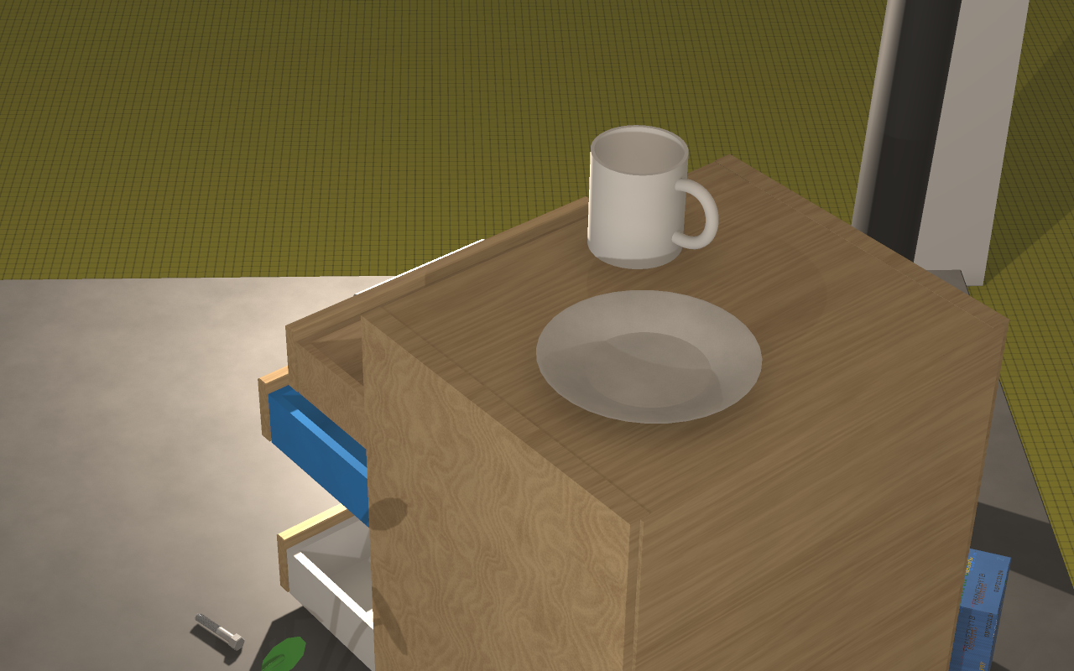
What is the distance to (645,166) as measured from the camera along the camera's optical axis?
1.71 m

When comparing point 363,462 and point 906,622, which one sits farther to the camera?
point 363,462

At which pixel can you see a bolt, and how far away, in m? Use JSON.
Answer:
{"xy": [221, 631], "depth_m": 1.965}

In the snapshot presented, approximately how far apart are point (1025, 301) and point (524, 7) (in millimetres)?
1345

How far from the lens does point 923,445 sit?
1.63 metres

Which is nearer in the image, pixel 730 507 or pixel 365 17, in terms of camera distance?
pixel 730 507

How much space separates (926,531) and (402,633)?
0.43m

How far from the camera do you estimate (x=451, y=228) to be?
12.487 feet

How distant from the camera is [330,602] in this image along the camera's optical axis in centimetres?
193.2

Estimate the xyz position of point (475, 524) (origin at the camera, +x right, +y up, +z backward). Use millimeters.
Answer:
(-45, -139, -1604)

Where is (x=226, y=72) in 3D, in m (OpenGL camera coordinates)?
(-0.605, 0.514, -4.248)

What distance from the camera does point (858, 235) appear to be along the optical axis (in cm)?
172.3

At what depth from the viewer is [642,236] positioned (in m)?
1.66

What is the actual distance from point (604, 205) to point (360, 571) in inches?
20.64

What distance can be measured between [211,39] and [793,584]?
2.98m

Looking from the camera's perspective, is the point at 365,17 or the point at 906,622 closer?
the point at 906,622

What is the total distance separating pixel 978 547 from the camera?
2088 mm

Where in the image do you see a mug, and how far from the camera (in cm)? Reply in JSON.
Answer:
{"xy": [644, 201], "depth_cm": 164.5}

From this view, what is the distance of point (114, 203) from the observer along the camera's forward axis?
385.7 centimetres
